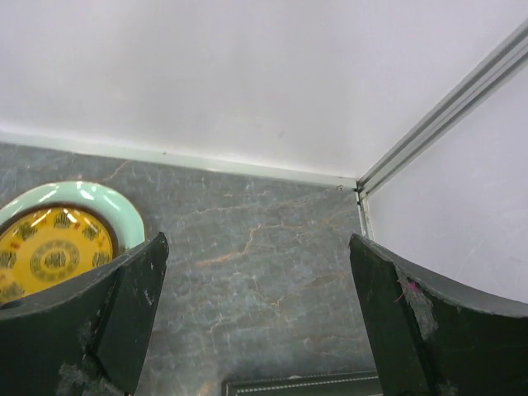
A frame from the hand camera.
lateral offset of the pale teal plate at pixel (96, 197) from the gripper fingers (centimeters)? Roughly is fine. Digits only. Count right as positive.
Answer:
-23
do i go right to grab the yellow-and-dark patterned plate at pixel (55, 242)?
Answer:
No
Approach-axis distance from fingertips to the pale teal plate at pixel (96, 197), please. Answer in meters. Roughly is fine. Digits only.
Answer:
0.22
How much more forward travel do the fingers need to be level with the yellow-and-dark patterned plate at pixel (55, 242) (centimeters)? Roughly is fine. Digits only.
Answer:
15
